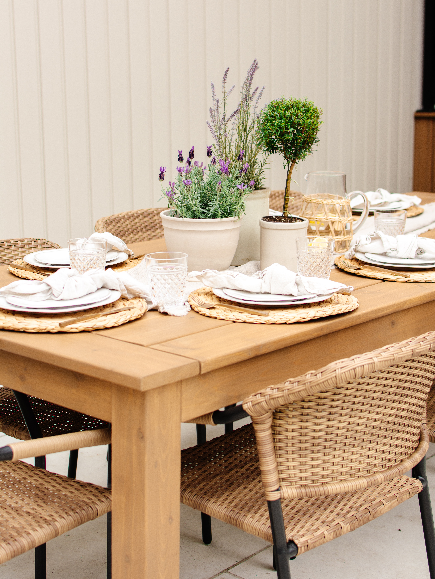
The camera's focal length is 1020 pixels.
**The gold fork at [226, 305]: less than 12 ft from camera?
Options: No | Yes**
Yes

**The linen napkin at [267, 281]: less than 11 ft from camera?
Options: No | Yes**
Yes

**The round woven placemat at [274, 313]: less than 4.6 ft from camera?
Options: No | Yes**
No

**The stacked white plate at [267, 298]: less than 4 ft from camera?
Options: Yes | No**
No

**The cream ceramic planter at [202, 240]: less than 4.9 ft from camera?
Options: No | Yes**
No

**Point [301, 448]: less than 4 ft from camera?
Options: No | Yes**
No

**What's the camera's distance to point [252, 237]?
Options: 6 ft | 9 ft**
9 ft

